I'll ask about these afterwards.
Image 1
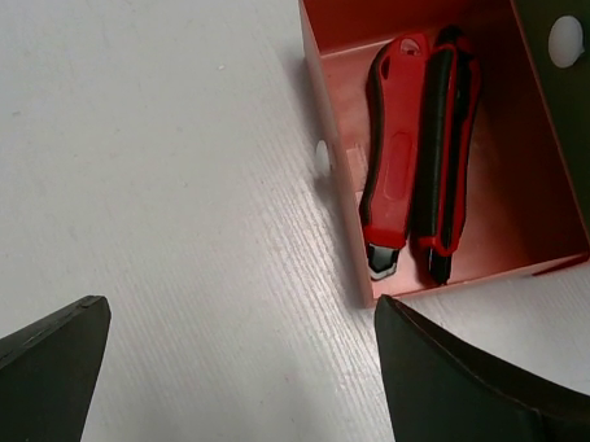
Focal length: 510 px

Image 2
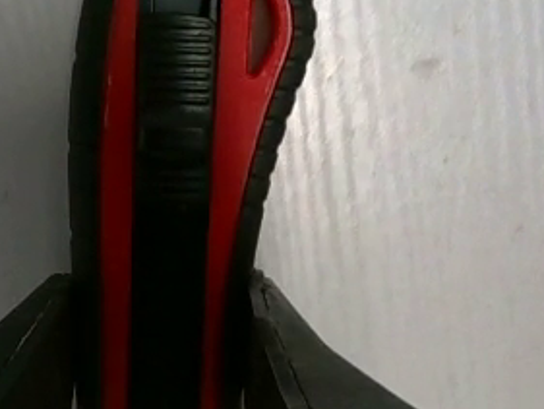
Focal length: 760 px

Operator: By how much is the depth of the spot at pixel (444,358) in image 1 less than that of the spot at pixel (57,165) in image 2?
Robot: 41 mm.
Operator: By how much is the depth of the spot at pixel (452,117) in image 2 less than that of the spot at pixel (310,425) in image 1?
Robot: 149 mm.
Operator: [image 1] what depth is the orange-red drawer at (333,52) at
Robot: 363 mm.
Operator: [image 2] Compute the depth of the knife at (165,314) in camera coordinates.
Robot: 128 mm.
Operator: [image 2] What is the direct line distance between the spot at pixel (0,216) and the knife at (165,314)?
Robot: 40 mm.
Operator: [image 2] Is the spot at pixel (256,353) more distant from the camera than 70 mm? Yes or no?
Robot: Yes.
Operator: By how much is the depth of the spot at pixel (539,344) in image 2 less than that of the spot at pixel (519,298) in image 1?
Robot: 152 mm.
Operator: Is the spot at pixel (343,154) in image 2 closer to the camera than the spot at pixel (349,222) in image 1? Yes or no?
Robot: Yes.
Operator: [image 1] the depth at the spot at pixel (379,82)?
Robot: 333 mm.
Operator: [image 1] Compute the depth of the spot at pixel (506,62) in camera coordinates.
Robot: 342 mm.
